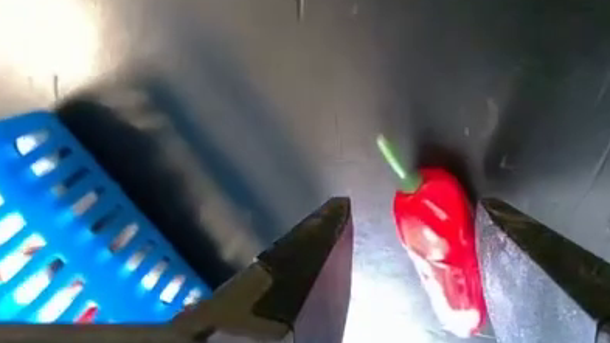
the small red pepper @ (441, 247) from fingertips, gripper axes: Right by 0.4 centimetres, down by 0.4 centimetres and back by 0.3 centimetres.
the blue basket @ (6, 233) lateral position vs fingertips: Left by 10.0 centimetres.
